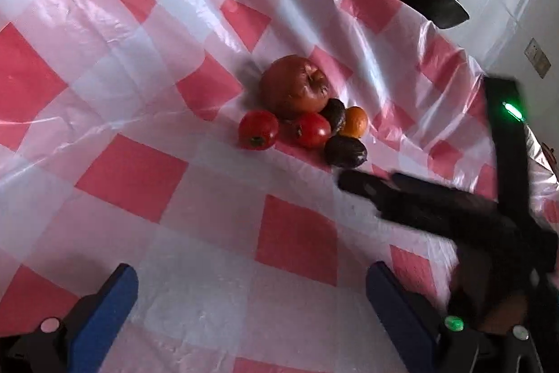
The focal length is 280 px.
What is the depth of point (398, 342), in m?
0.076
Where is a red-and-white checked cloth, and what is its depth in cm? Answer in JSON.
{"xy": [82, 48], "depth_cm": 11.7}
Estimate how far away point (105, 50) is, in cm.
12.9
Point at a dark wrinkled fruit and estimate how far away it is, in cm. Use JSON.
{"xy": [342, 150], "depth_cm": 23.9}
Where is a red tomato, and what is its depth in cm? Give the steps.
Pixel: (257, 128)
Edges: (238, 130), (278, 130)
Span in the image = 278 − 238 = 40 px
Physical span ≈ 3.1 cm
Distance = focal length × physical span ÷ span in the image = 280 × 3.1 ÷ 40 = 21.7 cm
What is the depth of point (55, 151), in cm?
14.3
